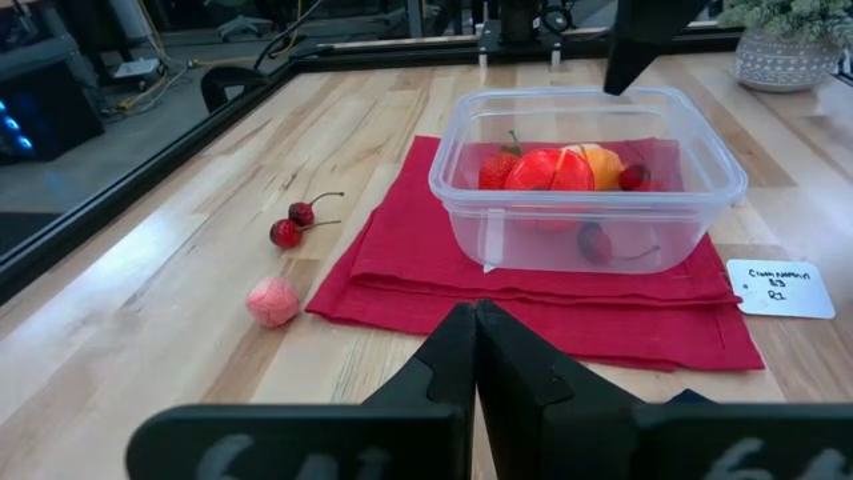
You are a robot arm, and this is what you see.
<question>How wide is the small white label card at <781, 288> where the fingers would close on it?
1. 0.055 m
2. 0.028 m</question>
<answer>1</answer>
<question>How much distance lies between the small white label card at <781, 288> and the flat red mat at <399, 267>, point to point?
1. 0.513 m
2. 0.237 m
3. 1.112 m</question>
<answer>2</answer>
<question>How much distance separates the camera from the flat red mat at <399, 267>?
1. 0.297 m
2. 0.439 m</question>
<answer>1</answer>
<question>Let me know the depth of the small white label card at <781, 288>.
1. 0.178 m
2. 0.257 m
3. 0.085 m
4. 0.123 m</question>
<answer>2</answer>
